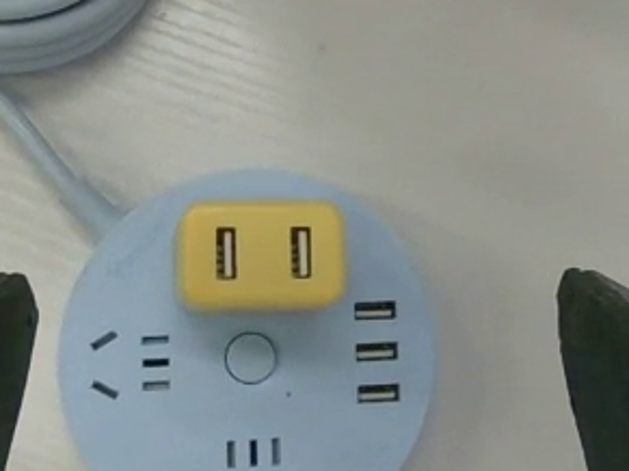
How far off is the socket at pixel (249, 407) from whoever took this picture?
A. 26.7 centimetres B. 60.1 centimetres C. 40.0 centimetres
A
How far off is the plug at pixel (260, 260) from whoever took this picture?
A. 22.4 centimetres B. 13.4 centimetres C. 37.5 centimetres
A
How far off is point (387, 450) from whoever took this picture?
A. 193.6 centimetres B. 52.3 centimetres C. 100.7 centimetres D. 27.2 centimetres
D
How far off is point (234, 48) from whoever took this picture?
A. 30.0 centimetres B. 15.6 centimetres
A
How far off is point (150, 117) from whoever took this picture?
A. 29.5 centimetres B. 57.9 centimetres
A
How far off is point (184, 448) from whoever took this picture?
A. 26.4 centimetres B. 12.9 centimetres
A
